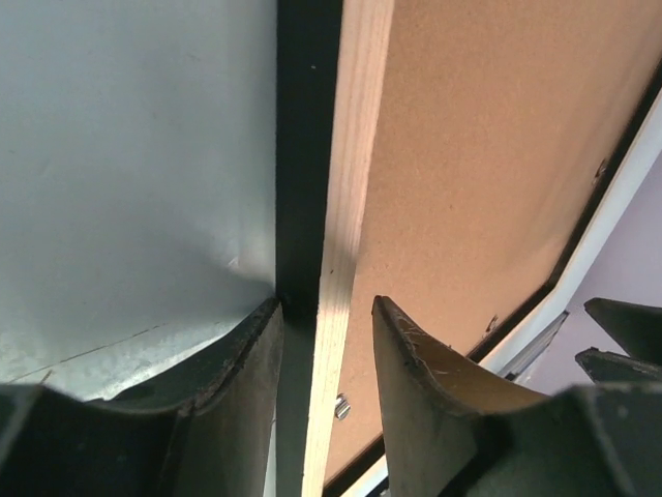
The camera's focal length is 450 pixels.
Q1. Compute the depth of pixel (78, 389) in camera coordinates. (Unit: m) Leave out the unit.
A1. 0.109

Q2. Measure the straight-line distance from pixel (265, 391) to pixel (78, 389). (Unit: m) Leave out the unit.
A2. 0.047

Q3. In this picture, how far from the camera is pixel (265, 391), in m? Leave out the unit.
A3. 0.120

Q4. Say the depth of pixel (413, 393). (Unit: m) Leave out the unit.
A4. 0.075

